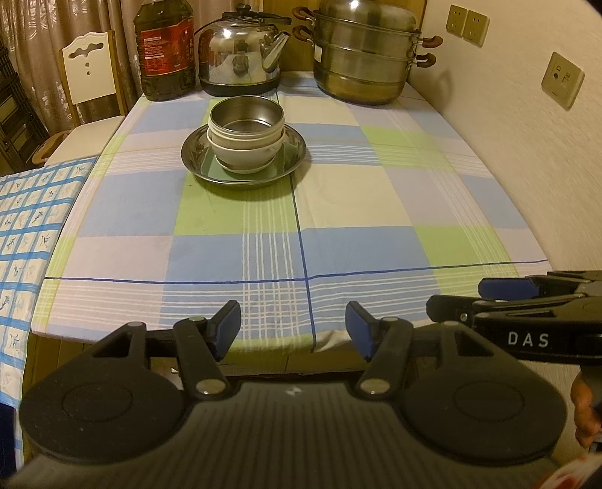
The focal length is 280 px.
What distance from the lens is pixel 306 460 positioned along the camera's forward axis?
1.53 inches

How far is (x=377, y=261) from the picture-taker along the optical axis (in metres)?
0.36

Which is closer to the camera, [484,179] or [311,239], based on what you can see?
[311,239]

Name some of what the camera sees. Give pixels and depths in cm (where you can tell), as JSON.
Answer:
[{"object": "white bowl", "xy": [245, 154], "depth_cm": 40.2}, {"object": "steel bowl", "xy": [247, 117], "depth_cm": 43.6}, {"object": "white chair", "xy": [90, 72], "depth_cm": 102.3}, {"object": "oil bottle", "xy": [166, 49], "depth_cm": 52.4}, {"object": "blue-checked cloth", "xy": [23, 226]}, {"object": "stacked steamer pot", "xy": [365, 56], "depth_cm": 54.3}]

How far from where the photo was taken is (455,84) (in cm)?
59.9

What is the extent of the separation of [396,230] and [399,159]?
0.20 metres

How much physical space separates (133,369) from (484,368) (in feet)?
0.31

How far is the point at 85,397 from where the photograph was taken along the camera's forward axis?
4.5 cm

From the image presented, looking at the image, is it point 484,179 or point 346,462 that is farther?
point 484,179

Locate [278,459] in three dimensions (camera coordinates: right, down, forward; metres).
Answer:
(-0.003, 0.040, 0.039)

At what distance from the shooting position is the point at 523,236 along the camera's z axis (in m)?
0.41

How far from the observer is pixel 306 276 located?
1.133ft

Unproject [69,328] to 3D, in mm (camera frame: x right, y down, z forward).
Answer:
(-290, 117, 263)

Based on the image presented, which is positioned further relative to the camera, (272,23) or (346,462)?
(272,23)

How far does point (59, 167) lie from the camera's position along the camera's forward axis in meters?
0.90

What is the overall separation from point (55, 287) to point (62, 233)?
0.346ft

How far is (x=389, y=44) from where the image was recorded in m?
0.51

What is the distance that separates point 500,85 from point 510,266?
0.42 metres
